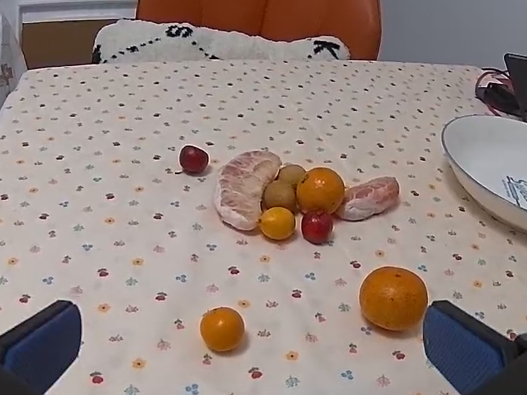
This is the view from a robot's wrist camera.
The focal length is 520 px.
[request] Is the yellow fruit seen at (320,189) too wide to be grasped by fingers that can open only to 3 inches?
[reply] no
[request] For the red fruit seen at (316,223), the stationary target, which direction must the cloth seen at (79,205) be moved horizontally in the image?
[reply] right
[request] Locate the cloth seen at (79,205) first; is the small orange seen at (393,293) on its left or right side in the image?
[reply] right
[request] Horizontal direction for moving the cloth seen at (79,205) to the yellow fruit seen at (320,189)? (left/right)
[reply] right
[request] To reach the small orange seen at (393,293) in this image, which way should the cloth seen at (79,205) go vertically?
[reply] down
